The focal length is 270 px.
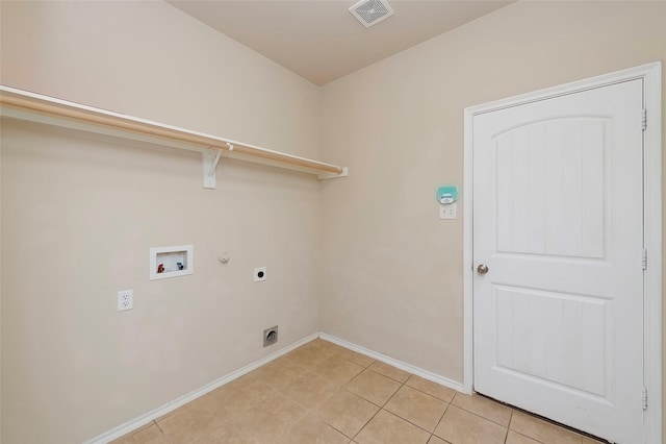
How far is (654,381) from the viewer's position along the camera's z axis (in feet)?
4.47

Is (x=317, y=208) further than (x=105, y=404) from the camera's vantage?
Yes

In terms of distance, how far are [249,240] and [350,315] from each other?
47.7 inches

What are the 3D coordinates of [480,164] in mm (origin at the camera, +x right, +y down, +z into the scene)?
(1034, -406, 1864)

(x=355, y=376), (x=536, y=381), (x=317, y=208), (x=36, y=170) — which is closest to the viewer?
(x=36, y=170)

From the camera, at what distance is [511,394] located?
5.79 ft

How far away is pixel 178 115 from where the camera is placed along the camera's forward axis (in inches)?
70.8

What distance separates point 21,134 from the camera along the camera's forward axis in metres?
1.26

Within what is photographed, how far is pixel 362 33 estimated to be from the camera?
2020mm

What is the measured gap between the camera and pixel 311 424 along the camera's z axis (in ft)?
5.36

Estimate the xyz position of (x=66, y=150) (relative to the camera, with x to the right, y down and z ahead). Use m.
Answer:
(-1.38, -0.37, 1.37)

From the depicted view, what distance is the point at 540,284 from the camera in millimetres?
1669

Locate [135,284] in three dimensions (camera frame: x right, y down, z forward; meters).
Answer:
(-1.19, 0.37, 1.61)

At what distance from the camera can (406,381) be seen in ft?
6.77

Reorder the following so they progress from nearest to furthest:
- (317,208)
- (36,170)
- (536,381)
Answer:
(36,170), (536,381), (317,208)

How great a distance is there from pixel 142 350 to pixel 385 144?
2.32m

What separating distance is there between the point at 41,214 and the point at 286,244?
1.58 m

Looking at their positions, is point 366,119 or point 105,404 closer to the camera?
point 105,404

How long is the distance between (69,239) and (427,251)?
7.38 feet

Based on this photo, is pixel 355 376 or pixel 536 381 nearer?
pixel 536 381

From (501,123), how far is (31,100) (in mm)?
2521

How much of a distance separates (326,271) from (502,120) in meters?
1.98

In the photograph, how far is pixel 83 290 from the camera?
1432 mm
